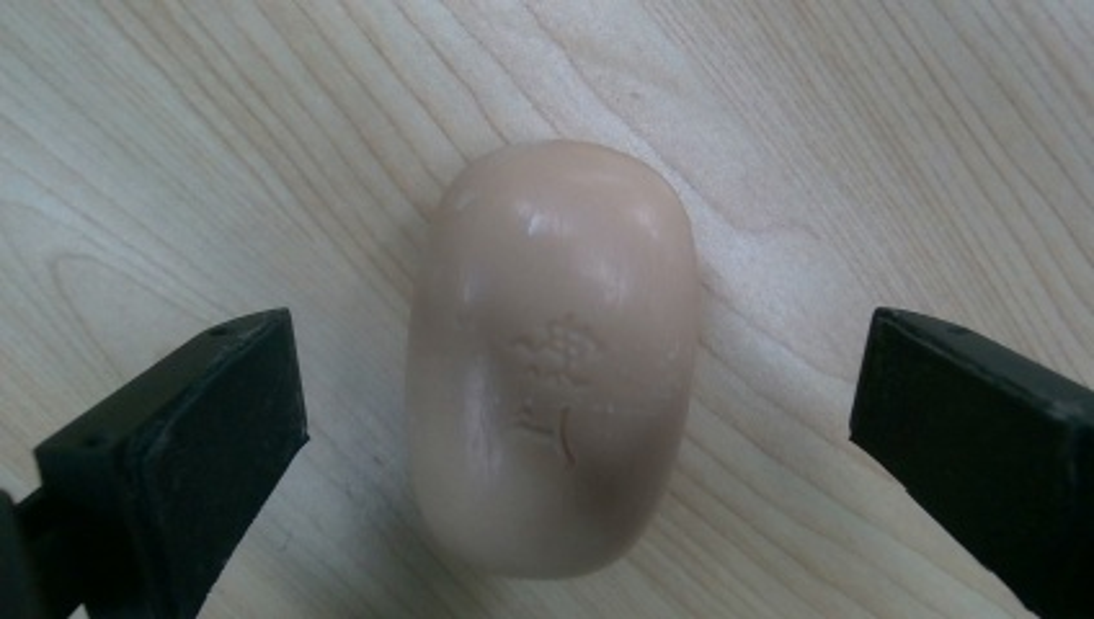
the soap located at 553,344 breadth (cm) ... 5.5
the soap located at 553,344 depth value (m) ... 0.101
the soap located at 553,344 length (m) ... 0.088
